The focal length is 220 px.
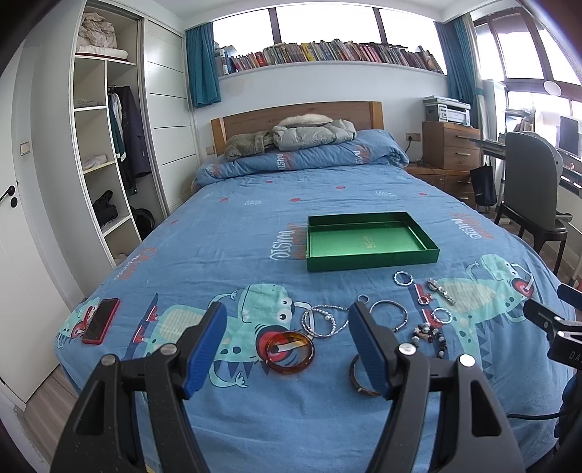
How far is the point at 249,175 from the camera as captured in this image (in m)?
1.517

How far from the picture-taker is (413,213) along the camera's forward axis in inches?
26.24

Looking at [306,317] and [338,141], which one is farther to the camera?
[338,141]

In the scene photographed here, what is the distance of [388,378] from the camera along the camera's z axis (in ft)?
0.207

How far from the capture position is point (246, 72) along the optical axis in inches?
62.58

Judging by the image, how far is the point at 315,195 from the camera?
92.4 cm

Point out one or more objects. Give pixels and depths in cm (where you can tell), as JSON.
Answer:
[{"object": "brown bangle", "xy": [358, 378]}, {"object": "green tray", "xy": [370, 260], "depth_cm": 43.7}, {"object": "amber bangle", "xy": [290, 352]}, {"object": "thin silver bangle", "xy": [388, 314]}, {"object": "silver watch", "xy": [441, 290], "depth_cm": 35.3}, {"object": "beaded silver bracelet", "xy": [320, 321]}]

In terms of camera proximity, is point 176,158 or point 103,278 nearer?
point 103,278

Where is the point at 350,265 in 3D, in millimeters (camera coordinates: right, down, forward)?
(129, 41, 446)

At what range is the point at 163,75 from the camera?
4.038ft

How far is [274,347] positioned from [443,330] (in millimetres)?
278

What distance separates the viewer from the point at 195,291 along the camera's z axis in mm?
461

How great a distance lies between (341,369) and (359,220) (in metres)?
0.445

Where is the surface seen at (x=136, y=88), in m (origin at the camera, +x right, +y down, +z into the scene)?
(-1.104, -1.140, 1.030)

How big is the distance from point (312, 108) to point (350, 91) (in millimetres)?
414

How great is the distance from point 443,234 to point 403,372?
61.4 centimetres

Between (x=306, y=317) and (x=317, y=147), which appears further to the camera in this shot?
(x=317, y=147)

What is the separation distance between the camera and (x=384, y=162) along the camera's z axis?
1451 mm
